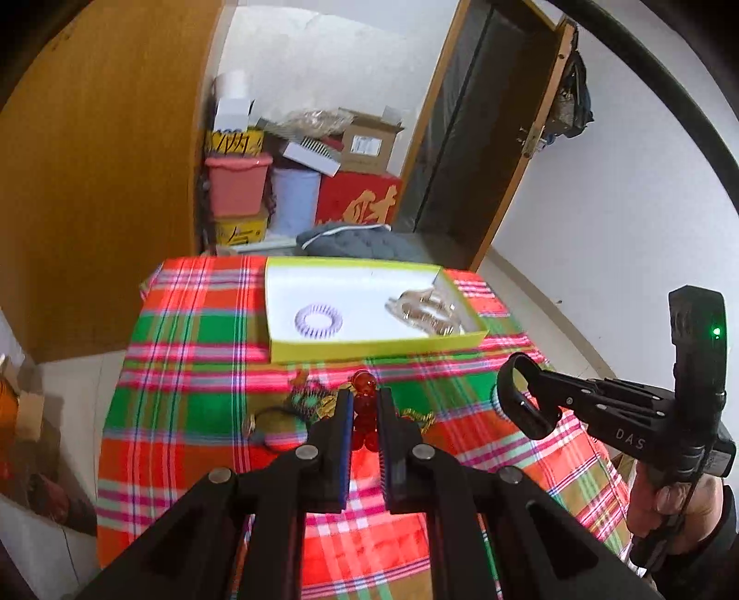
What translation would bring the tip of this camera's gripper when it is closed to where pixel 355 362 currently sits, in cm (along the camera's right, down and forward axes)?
(-1.2, 0.9, 18.0)

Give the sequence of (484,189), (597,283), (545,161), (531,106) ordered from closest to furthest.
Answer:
1. (531,106)
2. (597,283)
3. (545,161)
4. (484,189)

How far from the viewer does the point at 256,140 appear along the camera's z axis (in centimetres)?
72.4

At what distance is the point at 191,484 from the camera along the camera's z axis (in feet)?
0.55

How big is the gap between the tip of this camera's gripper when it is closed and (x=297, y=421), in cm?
13.9

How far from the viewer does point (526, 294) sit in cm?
182.0

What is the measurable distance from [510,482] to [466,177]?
2.21 meters

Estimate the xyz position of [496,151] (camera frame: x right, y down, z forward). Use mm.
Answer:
(964, -1269, 1667)

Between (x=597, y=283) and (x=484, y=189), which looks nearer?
(x=597, y=283)

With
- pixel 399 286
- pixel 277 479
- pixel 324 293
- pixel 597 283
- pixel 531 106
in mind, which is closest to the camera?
pixel 277 479

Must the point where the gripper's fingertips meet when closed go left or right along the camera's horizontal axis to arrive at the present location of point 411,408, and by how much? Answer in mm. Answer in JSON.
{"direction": "right", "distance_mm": 47}

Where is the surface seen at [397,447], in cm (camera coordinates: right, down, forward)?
(1.0, 4.0, 8.4)

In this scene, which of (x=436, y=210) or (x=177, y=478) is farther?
(x=436, y=210)

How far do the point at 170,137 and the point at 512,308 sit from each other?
1.83m

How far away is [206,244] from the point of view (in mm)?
797

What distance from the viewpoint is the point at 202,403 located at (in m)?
0.22

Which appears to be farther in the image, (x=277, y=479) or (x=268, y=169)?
(x=268, y=169)

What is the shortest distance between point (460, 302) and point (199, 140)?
2.389 ft

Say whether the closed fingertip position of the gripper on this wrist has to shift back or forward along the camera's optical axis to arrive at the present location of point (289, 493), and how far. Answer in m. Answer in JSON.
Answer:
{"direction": "back", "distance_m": 0.070}

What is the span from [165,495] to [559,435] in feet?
1.44

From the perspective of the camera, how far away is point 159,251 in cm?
57.4

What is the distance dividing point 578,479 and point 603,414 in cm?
23.8

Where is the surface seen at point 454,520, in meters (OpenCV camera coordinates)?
(0.020, 0.045, 0.051)

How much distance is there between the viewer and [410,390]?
0.30 m

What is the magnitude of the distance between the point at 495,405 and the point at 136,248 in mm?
824

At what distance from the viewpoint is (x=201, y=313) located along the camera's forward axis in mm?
302

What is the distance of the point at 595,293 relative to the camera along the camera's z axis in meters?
1.34
